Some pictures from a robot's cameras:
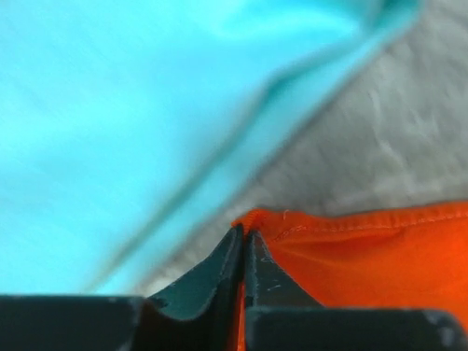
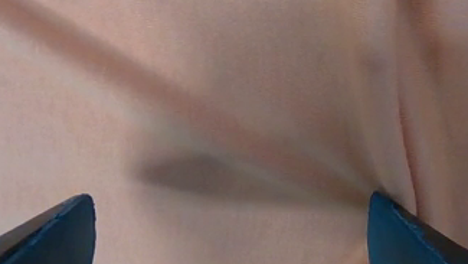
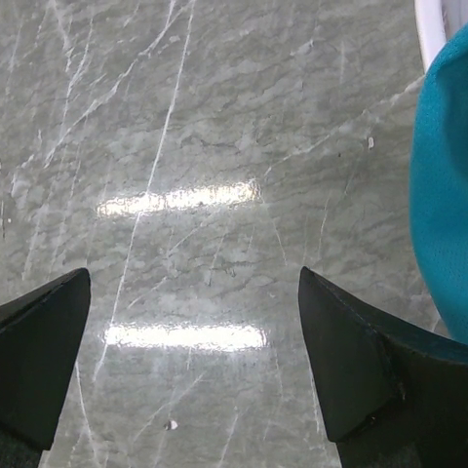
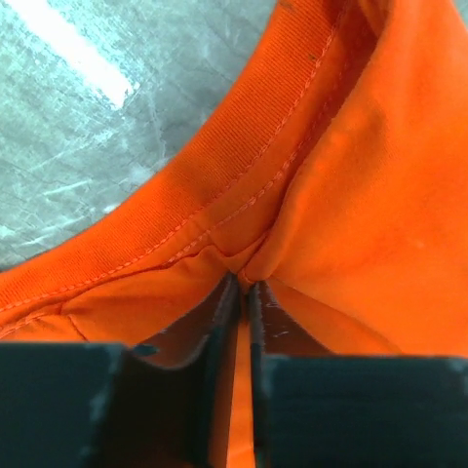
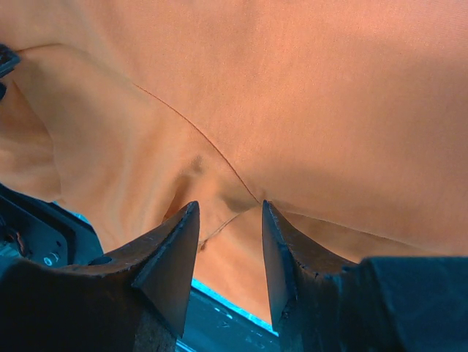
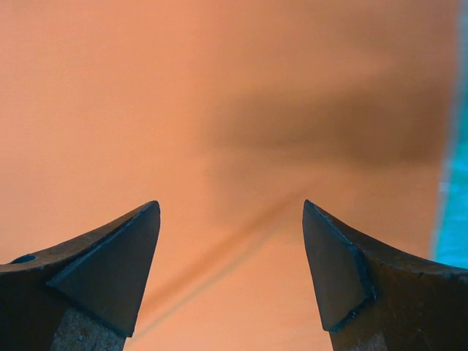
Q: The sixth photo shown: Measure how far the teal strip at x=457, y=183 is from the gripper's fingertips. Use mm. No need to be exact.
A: 151 mm.
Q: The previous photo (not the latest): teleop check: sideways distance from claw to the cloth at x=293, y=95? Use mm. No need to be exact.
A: 32 mm to the right.
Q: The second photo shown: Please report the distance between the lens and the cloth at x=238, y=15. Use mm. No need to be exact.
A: 137 mm.
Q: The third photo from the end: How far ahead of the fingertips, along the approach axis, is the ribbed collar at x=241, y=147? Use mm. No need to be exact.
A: 19 mm.
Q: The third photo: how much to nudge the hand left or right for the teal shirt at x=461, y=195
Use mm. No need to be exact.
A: 92 mm to the right.
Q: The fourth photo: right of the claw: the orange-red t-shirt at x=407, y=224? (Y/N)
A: Y.
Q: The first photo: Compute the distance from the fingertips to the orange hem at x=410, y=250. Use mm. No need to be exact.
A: 71 mm.
